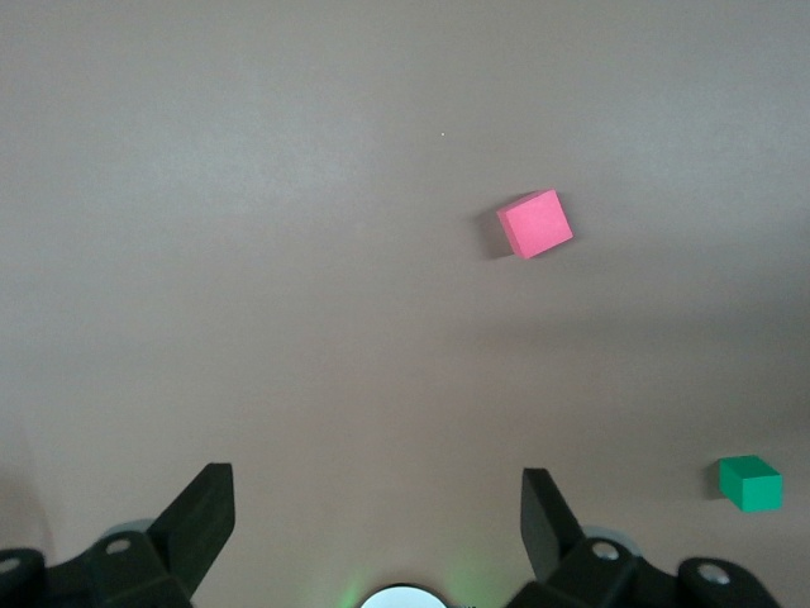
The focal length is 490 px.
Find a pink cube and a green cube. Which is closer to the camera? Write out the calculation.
Pink cube: at (535, 224), depth ≈ 54.9 cm
Green cube: at (749, 480), depth ≈ 62.5 cm
Comparison: 54.9 < 62.5
Closer to the camera: pink cube
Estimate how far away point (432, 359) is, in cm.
64.8
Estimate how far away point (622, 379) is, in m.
0.65
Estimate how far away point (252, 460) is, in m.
0.69
